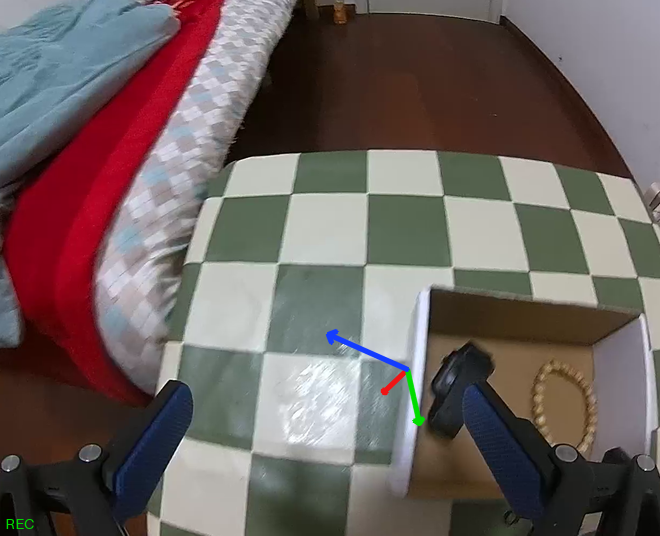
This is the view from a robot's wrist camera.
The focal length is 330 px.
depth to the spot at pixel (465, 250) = 27.4 centimetres
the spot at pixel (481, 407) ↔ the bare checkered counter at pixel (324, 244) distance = 21.7 centimetres
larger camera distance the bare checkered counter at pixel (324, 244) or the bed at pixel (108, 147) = the bed
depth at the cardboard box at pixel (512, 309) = 18.8 centimetres
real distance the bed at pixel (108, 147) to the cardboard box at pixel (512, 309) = 47.7 centimetres
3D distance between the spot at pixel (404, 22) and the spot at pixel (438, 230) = 189.1 centimetres
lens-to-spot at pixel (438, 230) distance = 28.6 centimetres
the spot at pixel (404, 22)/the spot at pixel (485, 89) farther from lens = the spot at pixel (404, 22)
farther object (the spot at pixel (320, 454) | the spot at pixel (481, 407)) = the spot at pixel (320, 454)
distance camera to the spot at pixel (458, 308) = 20.1 centimetres
